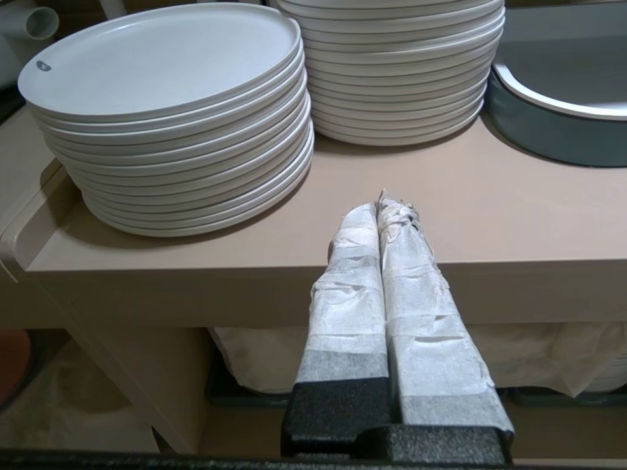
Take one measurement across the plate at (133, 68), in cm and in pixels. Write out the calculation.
Real size ≈ 22.8 cm
Edges: (22, 93), (298, 32)
Size in pixels = √((298 − 22)² + (93 − 32)²) = 283 px
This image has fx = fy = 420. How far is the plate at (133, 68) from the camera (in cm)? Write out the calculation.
Depth = focal length × real size ÷ size in pixels = 420 × 22.8 ÷ 283 = 33.8 cm
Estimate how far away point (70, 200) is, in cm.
40.8
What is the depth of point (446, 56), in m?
0.386
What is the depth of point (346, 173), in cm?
42.8
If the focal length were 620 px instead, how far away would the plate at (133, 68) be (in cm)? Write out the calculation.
Depth = focal length × real size ÷ size in pixels = 620 × 22.8 ÷ 283 = 50.0 cm
